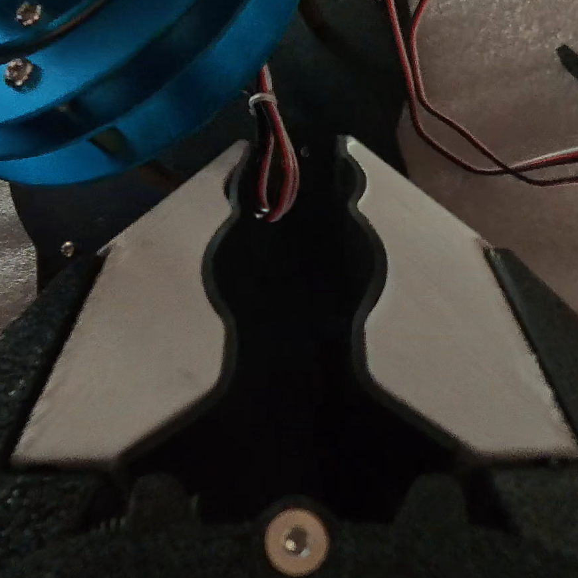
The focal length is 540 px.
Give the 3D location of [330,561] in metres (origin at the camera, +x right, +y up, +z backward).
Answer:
(0.004, -0.024, -0.055)

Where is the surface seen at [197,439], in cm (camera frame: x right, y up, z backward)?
(-1.2, -1.8, -7.4)

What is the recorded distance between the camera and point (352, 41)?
15.8 centimetres

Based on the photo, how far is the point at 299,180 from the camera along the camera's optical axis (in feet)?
0.520

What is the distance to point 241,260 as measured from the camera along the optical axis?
161 millimetres

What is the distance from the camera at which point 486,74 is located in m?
0.150

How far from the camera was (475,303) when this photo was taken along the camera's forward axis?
0.084 m

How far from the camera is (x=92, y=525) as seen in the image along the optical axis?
0.212 ft

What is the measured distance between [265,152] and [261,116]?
12 millimetres

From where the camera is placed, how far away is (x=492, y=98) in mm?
148

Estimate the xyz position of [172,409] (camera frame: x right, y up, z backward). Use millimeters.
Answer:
(-14, -14, -72)

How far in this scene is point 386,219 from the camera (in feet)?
0.332

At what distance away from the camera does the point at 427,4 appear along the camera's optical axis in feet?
0.524
